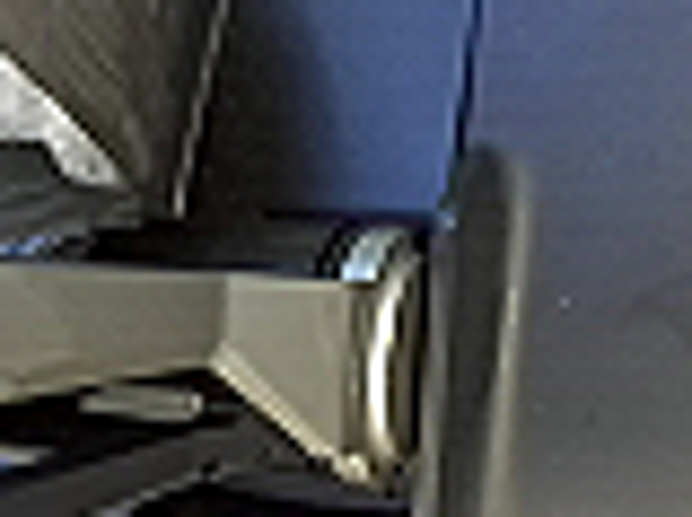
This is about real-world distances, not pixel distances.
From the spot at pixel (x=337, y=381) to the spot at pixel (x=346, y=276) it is 0.05 metres.
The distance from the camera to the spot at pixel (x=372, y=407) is 0.33 metres.
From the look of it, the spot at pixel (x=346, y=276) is 0.34 metres from the camera.
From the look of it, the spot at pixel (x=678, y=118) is 0.38 metres from the camera.
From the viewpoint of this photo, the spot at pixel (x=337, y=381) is 0.32 metres away.
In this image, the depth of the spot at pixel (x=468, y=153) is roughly 0.40 metres.
